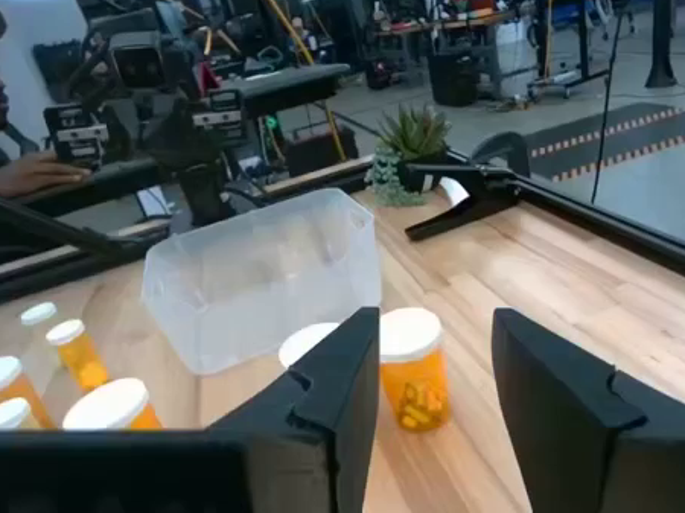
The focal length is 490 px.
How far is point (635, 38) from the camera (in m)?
4.426
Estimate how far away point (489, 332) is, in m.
0.389
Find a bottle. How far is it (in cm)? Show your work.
Location: (411, 364)
Opposite edges: (409, 307), (419, 431)
Apparent span = sqrt((419 - 409)^2 + (431 - 307)^2) = 124 px
True span ≈ 7.8 cm
Depth = focal length * true span / apparent span = 490 * 7.8 / 124 = 30.8 cm
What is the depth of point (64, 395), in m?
0.422
